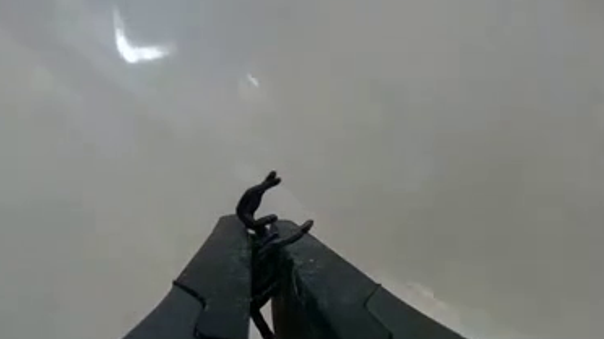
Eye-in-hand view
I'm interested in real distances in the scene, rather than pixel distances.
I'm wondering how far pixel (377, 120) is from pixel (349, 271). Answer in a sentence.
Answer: The distance from pixel (349, 271) to pixel (377, 120) is 0.113 m.
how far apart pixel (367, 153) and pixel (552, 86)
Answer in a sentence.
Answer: The straight-line distance between pixel (367, 153) and pixel (552, 86) is 0.060 m.
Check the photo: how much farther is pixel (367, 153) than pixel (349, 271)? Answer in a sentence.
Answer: From the viewpoint, pixel (367, 153) is farther than pixel (349, 271) by approximately 0.108 m.
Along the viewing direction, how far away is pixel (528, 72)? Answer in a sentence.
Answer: By my estimate, pixel (528, 72) is 0.178 m from the camera.
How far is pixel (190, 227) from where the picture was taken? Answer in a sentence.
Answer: In camera coordinates, pixel (190, 227) has a depth of 0.211 m.
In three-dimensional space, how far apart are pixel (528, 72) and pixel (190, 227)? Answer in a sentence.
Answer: In the real scene, pixel (528, 72) and pixel (190, 227) are separated by 0.132 m, point to point.
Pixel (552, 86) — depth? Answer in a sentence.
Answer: Pixel (552, 86) sits 0.176 m from the camera.
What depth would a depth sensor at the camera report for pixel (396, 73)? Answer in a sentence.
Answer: Pixel (396, 73) has a depth from the camera of 0.189 m.
